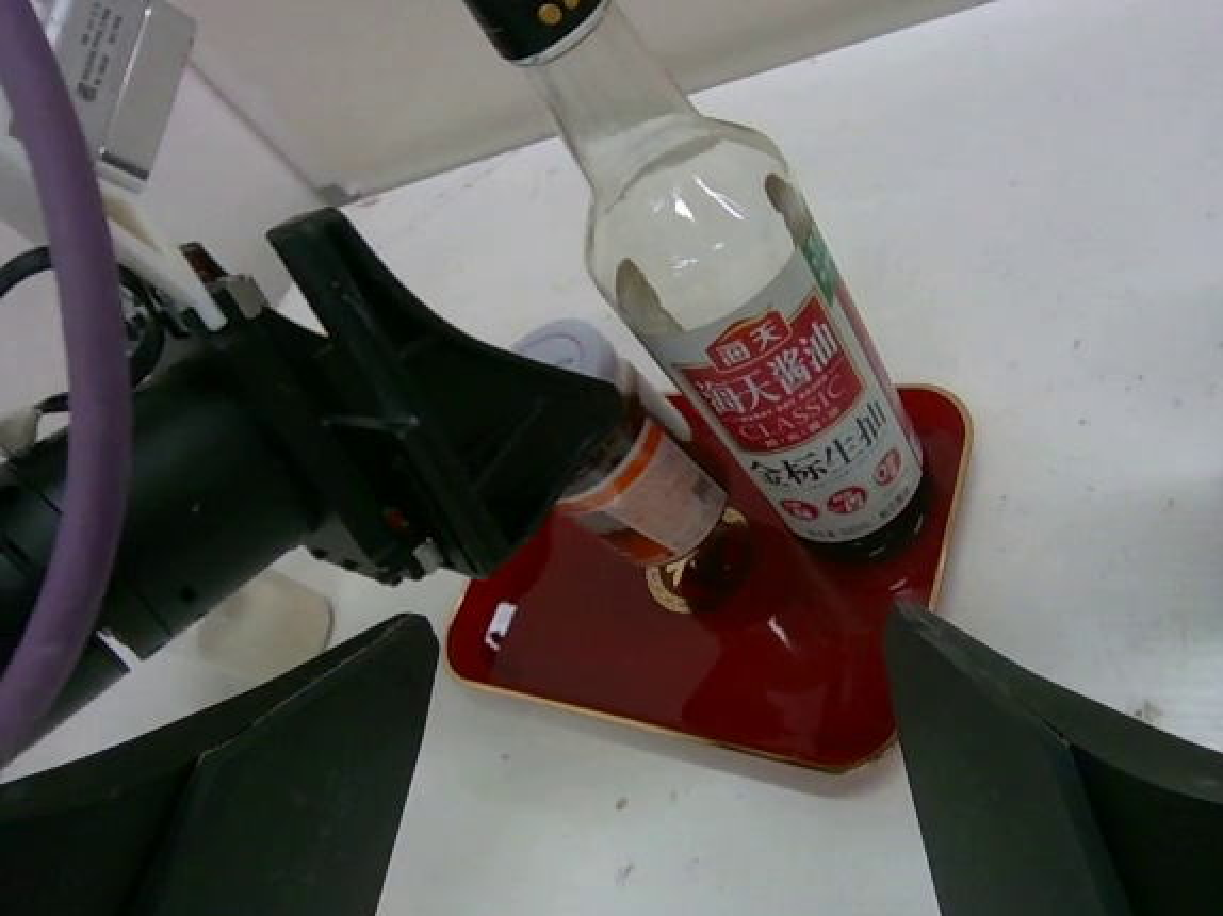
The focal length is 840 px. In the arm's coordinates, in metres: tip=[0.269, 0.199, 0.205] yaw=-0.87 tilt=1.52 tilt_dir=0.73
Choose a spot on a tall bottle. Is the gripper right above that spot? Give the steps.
Tall bottle: pixel (708, 254)
Where the gripper would land: (936, 862)
Gap right in the image ≈ 0.009 m (as if seen from straight overhead; perspective puts the point's pixel left of the landing spot)
Gap up in the image ≈ 0.114 m
Image right, in the arm's axes = (cos(yaw), sin(yaw)) = (cos(-0.87), sin(-0.87)) = (0.645, -0.764)
Image up, in the arm's axes = (-sin(yaw), cos(yaw)) = (0.764, 0.645)
Move = gap right × image right + gap up × image up = 0.009 × (0.645, -0.764) + 0.114 × (0.764, 0.645) = (0.093, 0.067) m
Target = tip + move = (0.269, 0.199) + (0.093, 0.067) = (0.362, 0.266) m
Distance to move = √(0.093² + 0.067²) = 0.115 m
Lined up (within 0.02 m)? 0.115 ≥ 0.02, so no
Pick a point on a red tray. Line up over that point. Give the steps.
Red tray: pixel (774, 672)
Where the gripper would land: (936, 862)
Gap right in the image ≈ -0.050 m
Gap up in the image ≈ 0.080 m
Image right, in the arm's axes = (cos(yaw), sin(yaw)) = (cos(-0.87), sin(-0.87)) = (0.645, -0.764)
Image up, in the arm's axes = (-sin(yaw), cos(yaw)) = (0.764, 0.645)
Move = gap right × image right + gap up × image up = -0.050 × (0.645, -0.764) + 0.080 × (0.764, 0.645) = (0.029, 0.090) m
Target = tip + move = (0.269, 0.199) + (0.029, 0.090) = (0.298, 0.289) m
Distance to move = √(0.029² + 0.090²) = 0.095 m
Lined up to begin with (within 0.02 m)? 0.095 ≥ 0.02, so no
